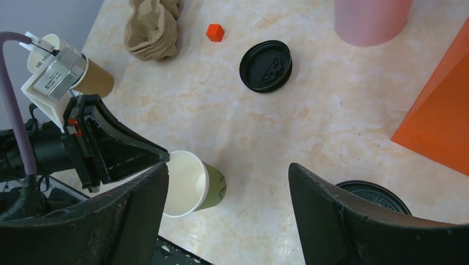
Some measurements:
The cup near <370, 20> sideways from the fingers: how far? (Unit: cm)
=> 19.3 cm to the right
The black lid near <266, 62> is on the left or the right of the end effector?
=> right
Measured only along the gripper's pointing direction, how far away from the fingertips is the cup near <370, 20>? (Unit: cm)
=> ~25.2 cm
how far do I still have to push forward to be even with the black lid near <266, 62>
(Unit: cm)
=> ~28.8 cm
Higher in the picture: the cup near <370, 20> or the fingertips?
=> the cup near <370, 20>
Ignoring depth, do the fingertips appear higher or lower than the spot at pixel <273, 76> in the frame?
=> lower
